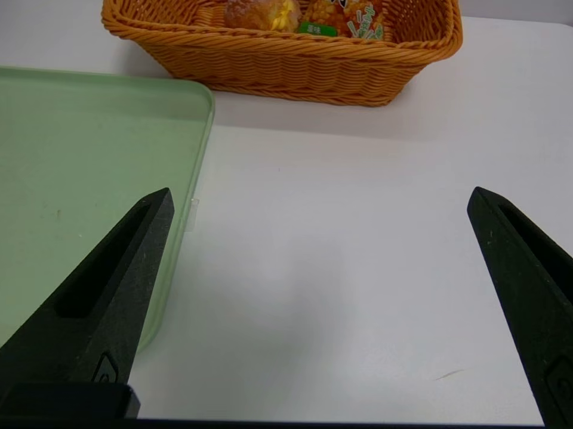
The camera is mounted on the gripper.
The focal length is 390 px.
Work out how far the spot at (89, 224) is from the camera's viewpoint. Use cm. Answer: 30.9 centimetres
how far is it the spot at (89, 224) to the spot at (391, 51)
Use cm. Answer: 27.2 centimetres
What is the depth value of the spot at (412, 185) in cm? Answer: 33.6 centimetres
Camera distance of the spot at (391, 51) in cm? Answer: 29.3 centimetres
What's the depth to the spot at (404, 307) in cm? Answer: 27.9 centimetres
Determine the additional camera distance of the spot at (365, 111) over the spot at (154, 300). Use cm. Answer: 10.3 centimetres
